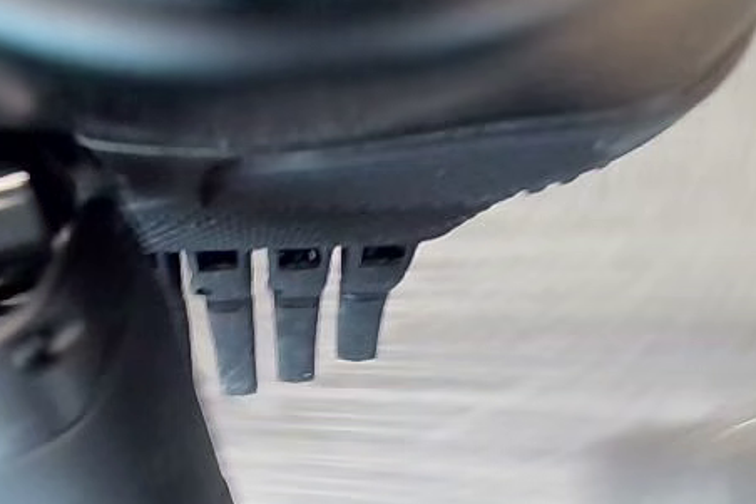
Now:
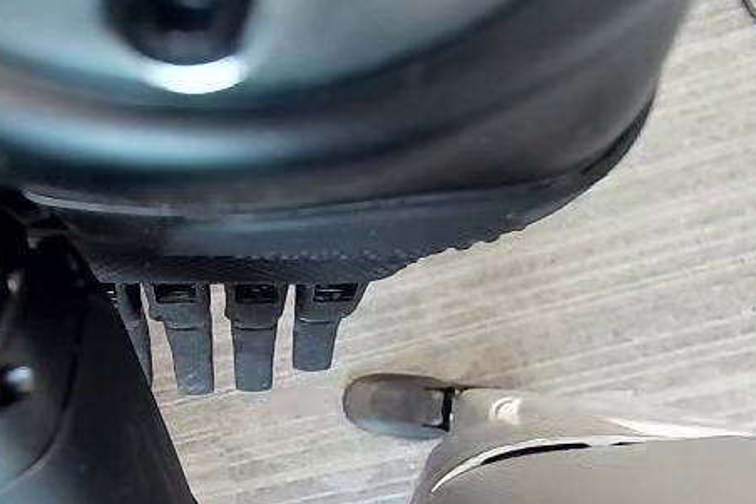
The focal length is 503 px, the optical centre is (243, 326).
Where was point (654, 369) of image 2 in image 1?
[482, 401]
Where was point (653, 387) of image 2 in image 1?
[476, 416]
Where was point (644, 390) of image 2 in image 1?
[469, 417]
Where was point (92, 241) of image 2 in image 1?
on the gripper
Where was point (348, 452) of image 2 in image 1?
[231, 403]
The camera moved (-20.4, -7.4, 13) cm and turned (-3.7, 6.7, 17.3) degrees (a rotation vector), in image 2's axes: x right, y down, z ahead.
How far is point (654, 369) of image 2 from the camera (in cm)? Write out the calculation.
Match in image 1: (482, 401)
Lens distortion: small
Without the rotation = (482, 401) rotated by (3.7, -6.7, -17.3) degrees = (420, 304)
Parallax in x = 420 - 654 = -234 px
Pixels from centre = 420 - 243 = 177 px
Depth = (focal length * move right - pixels from centre * move ahead) / parallax = (503 * (-20.4) - 177 * 13) / (-234) = (-10261.2 - 2301) / (-234) = -12562.2 / (-234) = 53.7 cm
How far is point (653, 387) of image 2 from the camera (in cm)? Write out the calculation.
Match in image 1: (476, 416)
Lens distortion: small
Without the rotation = (476, 416) rotated by (3.7, -6.7, -17.3) degrees = (418, 319)
Parallax in x = 418 - 653 = -235 px
Pixels from centre = 418 - 243 = 175 px
Depth = (focal length * move right - pixels from centre * move ahead) / parallax = (503 * (-20.4) - 175 * 13) / (-235) = (-10261.2 - 2275) / (-235) = -12536.2 / (-235) = 53.3 cm
